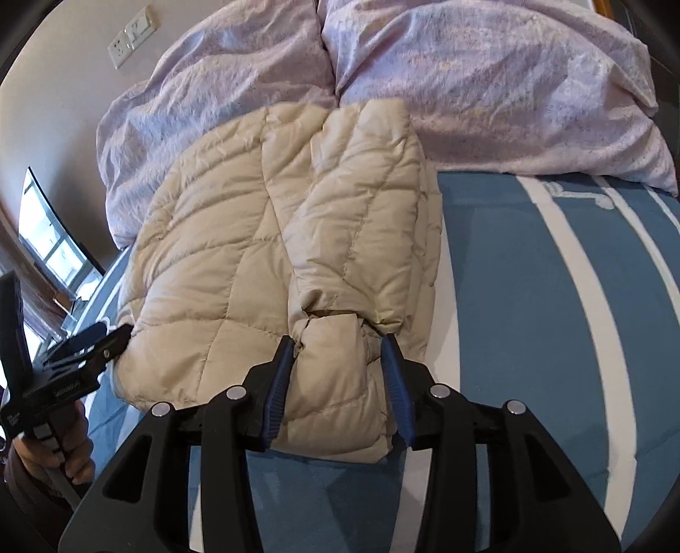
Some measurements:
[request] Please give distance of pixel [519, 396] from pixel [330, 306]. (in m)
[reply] 0.123m
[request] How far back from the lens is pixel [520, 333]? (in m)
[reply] 0.139m
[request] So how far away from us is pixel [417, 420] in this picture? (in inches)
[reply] 2.6in
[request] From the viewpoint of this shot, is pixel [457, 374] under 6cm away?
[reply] nope
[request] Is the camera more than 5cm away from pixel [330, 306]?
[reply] yep
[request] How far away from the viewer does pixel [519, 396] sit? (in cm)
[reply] 11.4cm
